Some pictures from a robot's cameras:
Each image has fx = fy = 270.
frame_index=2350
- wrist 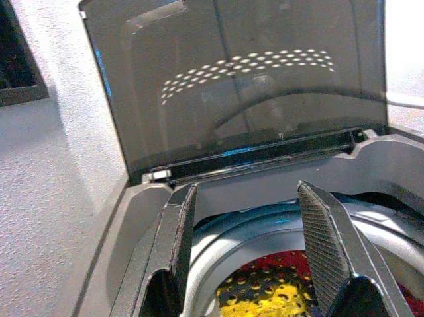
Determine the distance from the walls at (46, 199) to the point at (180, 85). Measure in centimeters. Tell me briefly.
Around 27.8 cm, point to point.
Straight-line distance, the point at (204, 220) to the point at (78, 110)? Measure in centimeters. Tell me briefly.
Roughly 32.4 cm.
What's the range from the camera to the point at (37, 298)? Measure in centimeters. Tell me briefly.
Maybe 35.3 cm.
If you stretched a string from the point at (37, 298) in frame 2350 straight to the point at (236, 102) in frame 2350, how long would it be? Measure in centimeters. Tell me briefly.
Estimated: 38.1 cm.
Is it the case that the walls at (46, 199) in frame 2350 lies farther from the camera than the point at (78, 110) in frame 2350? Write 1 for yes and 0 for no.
0
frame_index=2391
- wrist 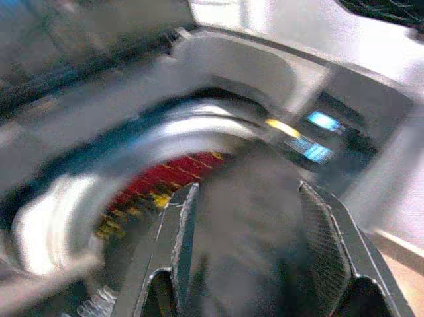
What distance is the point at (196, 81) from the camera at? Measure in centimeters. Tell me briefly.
The camera is 41.7 cm from the point at (196, 81).
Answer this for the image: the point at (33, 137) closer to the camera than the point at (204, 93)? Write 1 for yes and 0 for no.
1
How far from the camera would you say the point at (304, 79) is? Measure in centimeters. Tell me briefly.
Maybe 30.7 cm.
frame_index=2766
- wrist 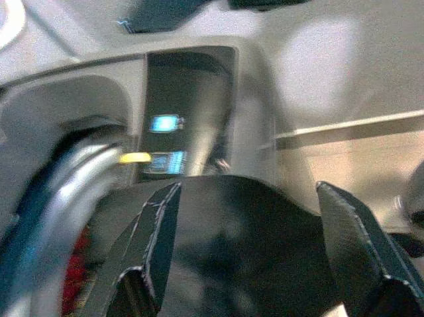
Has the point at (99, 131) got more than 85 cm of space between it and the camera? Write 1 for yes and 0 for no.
0
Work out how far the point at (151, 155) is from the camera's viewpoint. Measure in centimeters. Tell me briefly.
27.4 cm from the camera.
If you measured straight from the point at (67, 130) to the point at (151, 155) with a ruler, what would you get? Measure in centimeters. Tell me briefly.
About 16.6 cm.
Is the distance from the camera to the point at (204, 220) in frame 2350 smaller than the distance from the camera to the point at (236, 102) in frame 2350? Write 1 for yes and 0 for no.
0
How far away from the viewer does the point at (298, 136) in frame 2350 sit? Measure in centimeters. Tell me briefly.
About 41.9 cm from the camera.
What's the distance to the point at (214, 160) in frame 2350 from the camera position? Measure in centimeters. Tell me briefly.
Looks like 40.8 cm.
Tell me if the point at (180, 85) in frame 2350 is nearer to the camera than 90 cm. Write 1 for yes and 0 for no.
1
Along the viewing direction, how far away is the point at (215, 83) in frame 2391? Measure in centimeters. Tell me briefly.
Its depth is about 43.5 cm.
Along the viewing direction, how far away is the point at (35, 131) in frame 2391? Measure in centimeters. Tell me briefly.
Roughly 30.1 cm from the viewpoint.
